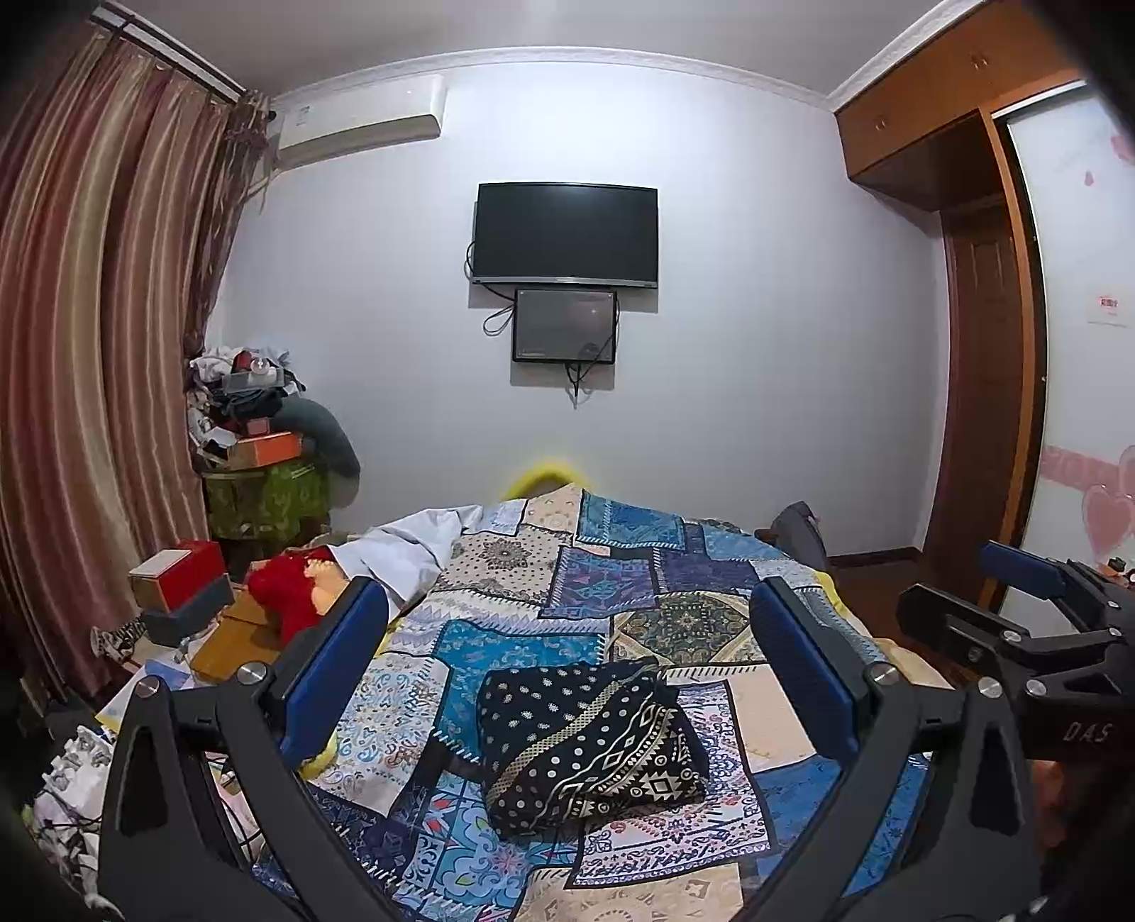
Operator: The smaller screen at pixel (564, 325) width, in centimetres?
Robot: 39.6 centimetres
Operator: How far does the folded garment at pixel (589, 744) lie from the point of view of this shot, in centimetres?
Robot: About 36.8 centimetres from the camera.
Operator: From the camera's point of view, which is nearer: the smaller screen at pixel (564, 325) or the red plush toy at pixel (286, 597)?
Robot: The red plush toy is nearer.
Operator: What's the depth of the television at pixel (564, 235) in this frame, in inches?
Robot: Close to 63.1 inches.
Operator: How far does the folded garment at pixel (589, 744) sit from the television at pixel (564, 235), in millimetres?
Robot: About 1711 millimetres.
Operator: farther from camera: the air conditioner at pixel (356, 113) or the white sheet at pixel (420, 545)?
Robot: That would be the air conditioner.
